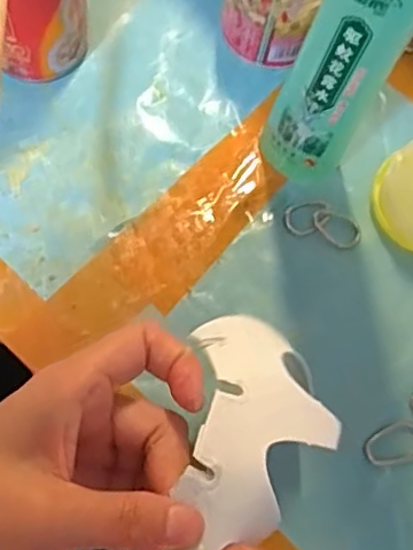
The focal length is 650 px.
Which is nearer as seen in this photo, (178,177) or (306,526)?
(306,526)

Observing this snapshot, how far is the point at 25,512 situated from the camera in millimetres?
199

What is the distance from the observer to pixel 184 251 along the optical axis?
38.1 centimetres

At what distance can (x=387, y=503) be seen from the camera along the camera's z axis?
0.348 meters

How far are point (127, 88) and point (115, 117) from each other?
21mm

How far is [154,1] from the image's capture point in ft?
1.402

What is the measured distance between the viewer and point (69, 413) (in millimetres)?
222

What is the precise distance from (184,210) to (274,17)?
117 mm

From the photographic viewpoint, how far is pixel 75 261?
0.373 m

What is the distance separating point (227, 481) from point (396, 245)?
0.211m

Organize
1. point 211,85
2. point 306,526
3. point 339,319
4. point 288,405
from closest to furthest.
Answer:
point 288,405
point 306,526
point 339,319
point 211,85

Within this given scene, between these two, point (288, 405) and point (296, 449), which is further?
point (296, 449)

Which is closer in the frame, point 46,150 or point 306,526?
point 306,526

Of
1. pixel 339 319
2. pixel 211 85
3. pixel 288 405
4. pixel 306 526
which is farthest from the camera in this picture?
pixel 211 85

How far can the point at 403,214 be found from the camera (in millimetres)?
385

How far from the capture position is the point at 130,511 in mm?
214

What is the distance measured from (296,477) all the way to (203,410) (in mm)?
124

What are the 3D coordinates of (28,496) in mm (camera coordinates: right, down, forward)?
(-57, 71, 201)

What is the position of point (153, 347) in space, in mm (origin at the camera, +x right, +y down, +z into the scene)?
(-22, 29, 253)

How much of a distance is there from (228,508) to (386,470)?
15.1 centimetres

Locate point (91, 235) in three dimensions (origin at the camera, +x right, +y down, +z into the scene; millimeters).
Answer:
(-69, -23, 380)

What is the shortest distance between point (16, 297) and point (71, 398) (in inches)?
6.13

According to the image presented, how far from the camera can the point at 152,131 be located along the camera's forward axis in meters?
0.401
